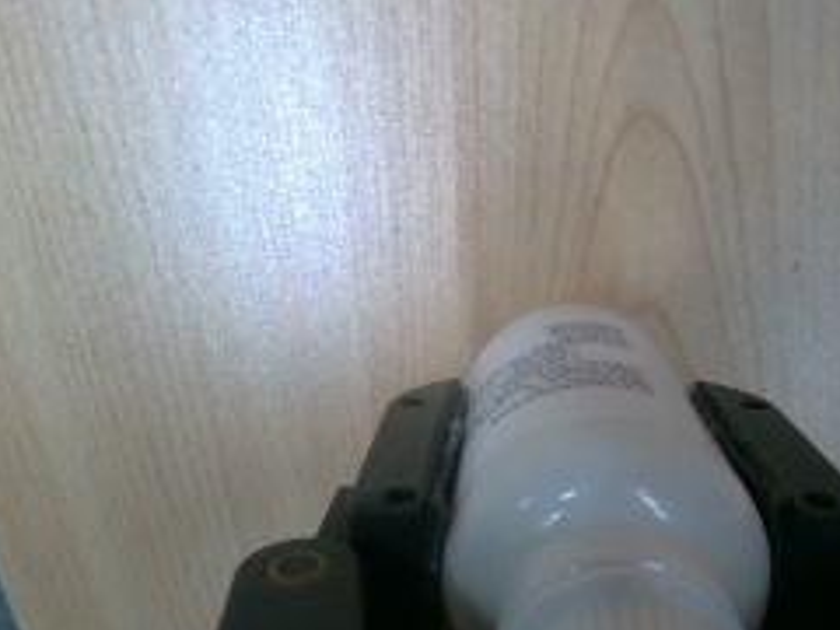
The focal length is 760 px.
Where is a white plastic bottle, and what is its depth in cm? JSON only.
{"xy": [607, 558], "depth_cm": 6.6}
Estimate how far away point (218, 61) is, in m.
0.110
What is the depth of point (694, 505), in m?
0.071
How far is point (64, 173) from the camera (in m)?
0.117
